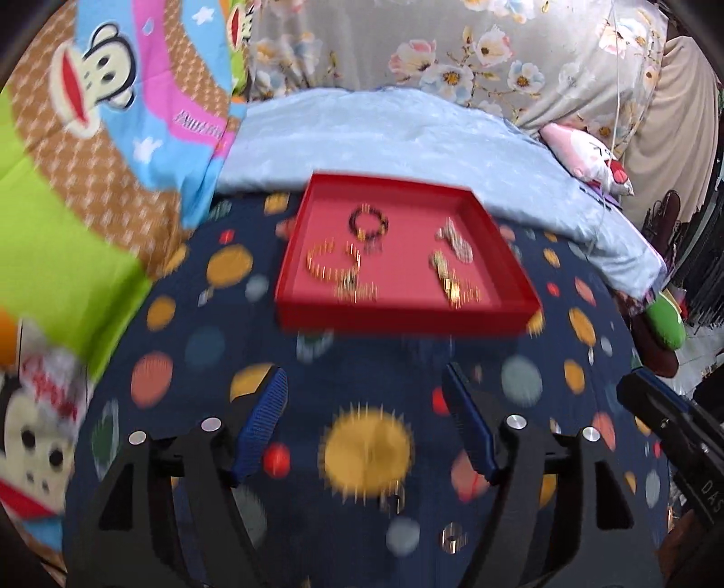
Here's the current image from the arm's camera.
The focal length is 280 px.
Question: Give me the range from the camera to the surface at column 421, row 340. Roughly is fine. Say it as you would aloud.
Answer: two hundred forty-eight millimetres

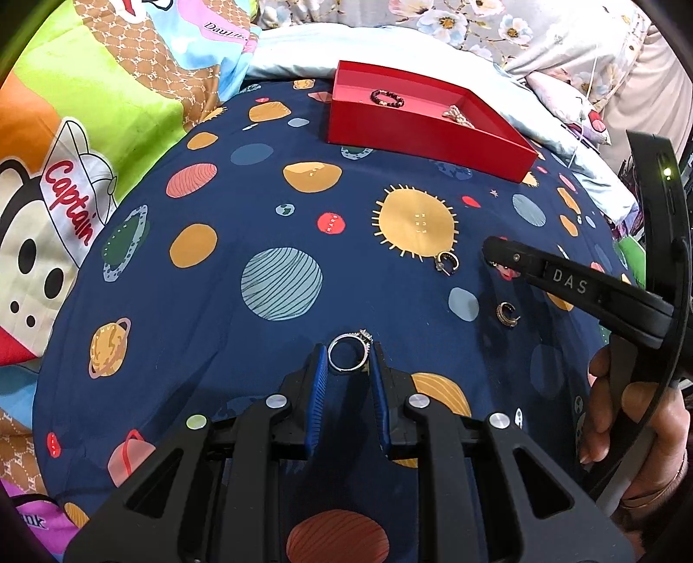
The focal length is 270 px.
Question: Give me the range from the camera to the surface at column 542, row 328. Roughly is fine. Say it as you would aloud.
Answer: one hundred sixty millimetres

